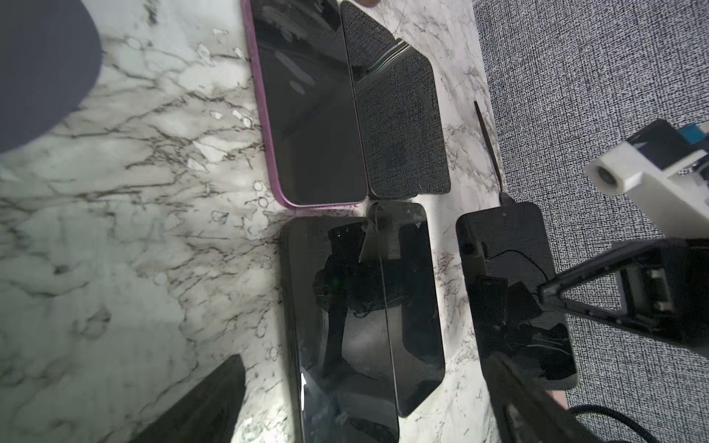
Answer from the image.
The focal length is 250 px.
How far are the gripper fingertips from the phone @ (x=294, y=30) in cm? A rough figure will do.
18cm
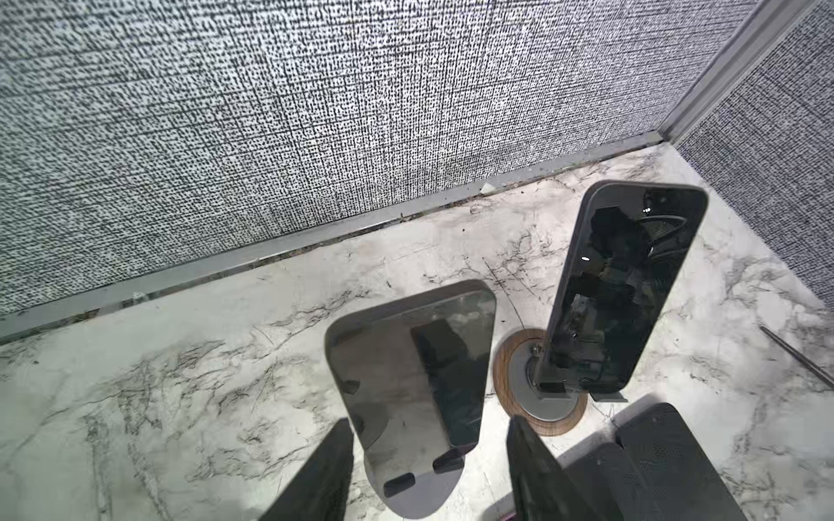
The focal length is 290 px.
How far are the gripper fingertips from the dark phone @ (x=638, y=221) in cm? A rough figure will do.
16cm
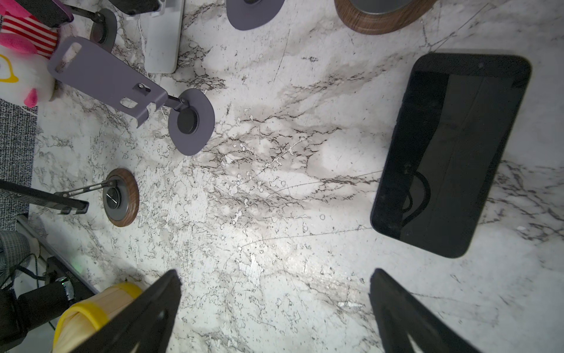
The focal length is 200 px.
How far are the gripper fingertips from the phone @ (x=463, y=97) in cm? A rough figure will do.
19cm
